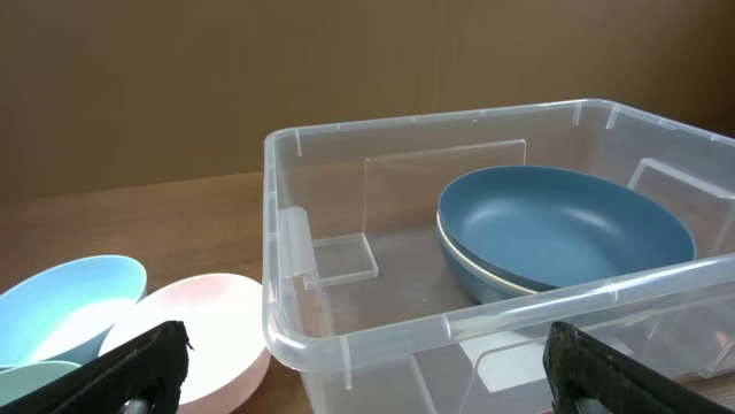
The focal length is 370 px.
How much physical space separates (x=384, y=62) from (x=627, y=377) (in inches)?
22.00

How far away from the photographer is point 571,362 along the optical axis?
83 mm

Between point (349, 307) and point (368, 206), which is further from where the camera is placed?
point (368, 206)

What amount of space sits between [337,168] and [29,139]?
45.7 cm

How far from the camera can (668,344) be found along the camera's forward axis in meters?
0.243

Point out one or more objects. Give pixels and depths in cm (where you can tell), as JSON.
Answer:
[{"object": "blue bowl", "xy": [574, 230], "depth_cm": 38.0}, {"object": "pink bowl", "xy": [195, 334]}]

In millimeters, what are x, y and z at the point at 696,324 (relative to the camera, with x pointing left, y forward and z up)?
(-209, 236, -75)

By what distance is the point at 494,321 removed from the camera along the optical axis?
153 mm

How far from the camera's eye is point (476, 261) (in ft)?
0.939

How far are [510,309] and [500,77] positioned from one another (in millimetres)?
553

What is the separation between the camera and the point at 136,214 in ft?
1.657

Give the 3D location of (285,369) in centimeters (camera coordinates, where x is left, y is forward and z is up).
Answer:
(6.6, 29.0, -12.6)

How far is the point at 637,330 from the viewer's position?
0.732ft

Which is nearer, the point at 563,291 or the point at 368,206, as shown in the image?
the point at 563,291

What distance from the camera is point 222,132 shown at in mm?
565

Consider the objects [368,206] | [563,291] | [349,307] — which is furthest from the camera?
[368,206]

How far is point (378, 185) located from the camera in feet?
1.348

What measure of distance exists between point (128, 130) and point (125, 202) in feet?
0.343
